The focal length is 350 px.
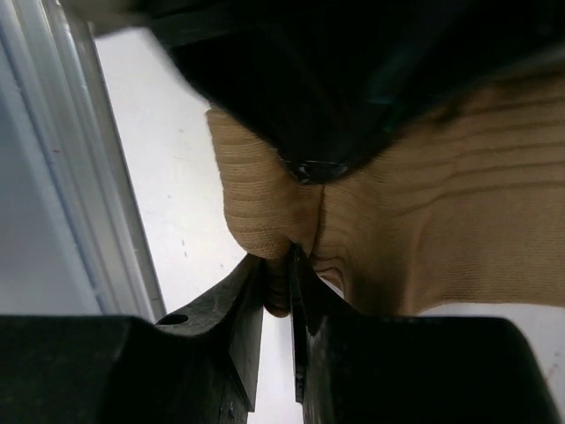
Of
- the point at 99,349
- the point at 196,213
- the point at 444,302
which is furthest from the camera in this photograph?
the point at 196,213

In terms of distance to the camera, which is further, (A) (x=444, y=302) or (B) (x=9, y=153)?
(B) (x=9, y=153)

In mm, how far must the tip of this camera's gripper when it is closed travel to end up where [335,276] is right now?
27

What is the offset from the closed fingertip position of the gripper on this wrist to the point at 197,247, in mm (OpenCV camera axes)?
(-48, 3, 53)

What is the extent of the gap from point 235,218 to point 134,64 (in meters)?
0.105

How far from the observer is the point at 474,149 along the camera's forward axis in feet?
0.351

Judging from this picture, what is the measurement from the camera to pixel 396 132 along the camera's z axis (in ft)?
0.354

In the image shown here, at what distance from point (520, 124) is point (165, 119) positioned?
151 mm

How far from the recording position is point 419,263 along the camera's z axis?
0.420 feet

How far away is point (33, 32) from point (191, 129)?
11.7 cm

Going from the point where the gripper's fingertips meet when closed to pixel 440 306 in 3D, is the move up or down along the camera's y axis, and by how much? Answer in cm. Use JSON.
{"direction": "down", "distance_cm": 2.0}

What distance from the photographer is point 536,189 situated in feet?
0.340

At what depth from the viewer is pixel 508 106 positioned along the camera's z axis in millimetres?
99

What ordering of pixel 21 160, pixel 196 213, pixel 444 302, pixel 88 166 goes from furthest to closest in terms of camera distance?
pixel 21 160
pixel 88 166
pixel 196 213
pixel 444 302

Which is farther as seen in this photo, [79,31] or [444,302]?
[79,31]

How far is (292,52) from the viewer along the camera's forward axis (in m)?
0.068

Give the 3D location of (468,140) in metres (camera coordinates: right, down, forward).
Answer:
(0.055, -0.021, 0.106)

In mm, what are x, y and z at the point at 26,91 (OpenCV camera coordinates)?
(-168, -76, 219)

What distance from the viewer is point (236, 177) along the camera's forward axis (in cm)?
12.0

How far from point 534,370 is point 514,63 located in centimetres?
5.0

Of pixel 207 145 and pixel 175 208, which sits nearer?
pixel 207 145

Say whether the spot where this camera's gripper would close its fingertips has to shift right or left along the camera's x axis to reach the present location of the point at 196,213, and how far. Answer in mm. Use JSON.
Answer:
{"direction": "left", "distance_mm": 46}

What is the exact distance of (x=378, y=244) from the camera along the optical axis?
13.1cm

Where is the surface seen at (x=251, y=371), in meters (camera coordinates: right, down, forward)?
(-0.011, 0.048, 0.103)

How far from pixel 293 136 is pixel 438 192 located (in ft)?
0.176

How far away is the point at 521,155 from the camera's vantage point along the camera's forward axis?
0.335ft
